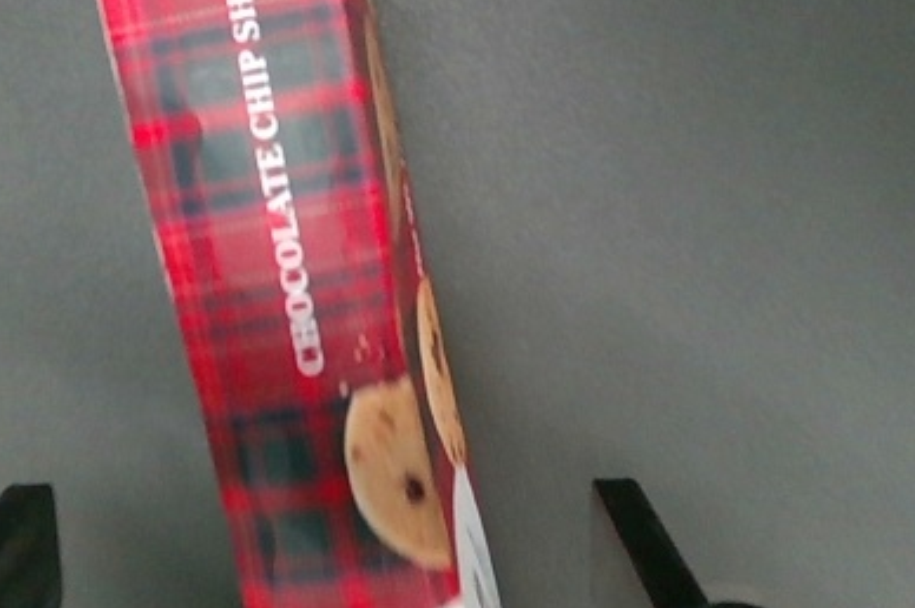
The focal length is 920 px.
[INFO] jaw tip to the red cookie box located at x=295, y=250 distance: 4.8cm
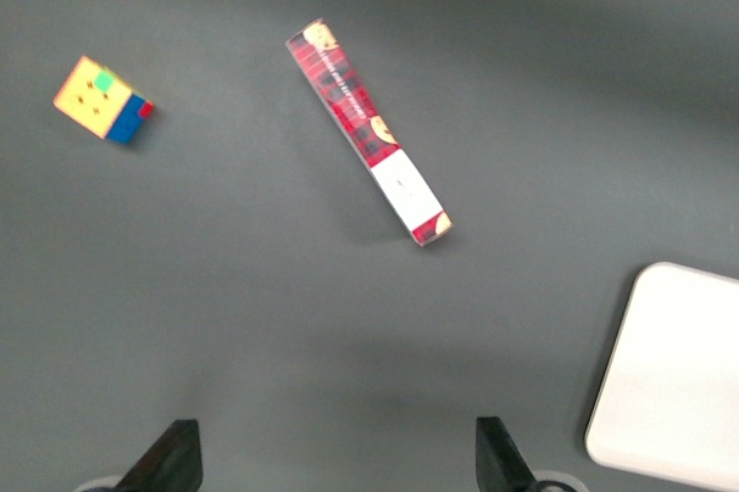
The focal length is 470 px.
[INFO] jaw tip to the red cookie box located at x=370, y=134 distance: 36.1cm
